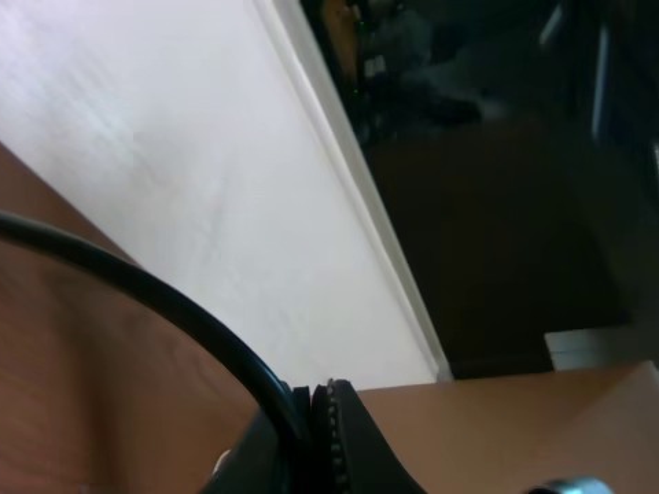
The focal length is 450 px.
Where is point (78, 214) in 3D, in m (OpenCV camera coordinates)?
(-0.341, -0.044, 0.592)

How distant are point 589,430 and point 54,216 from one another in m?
0.966

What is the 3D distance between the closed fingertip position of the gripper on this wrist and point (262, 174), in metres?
0.463

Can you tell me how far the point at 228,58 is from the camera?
42.2cm

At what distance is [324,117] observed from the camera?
48.1cm

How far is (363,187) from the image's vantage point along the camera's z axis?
1.870 feet

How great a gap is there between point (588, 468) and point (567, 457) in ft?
0.112

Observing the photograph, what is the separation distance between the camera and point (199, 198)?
569mm

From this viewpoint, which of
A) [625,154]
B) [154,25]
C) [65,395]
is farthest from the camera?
[625,154]

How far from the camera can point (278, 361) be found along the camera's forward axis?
93.9 cm

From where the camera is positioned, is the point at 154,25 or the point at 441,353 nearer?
the point at 154,25

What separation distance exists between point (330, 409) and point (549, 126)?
630 mm

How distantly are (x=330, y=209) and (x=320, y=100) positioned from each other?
0.152 m

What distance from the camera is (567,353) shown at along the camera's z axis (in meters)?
0.956

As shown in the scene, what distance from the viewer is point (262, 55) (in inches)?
16.54

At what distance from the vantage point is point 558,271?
2.698 feet

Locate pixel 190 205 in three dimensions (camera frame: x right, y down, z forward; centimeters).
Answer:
(-18.3, -5.5, 57.9)

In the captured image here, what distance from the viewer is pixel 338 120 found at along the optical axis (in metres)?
0.505

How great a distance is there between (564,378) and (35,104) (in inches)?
39.51

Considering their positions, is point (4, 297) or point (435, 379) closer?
point (4, 297)

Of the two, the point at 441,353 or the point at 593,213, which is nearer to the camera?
the point at 593,213

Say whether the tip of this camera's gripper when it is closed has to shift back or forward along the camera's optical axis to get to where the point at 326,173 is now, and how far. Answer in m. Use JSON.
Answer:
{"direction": "forward", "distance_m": 0.438}

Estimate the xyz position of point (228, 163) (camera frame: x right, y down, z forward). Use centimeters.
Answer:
(-11.9, -9.8, 52.3)

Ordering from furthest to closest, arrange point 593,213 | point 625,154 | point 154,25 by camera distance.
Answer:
point 593,213
point 625,154
point 154,25

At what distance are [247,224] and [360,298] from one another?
240 mm

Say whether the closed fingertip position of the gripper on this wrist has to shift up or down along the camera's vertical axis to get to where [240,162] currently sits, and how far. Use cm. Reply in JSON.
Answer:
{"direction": "up", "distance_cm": 13.3}

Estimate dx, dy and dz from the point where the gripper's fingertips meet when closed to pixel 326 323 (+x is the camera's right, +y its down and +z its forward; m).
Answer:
(-0.002, 0.104, 0.713)
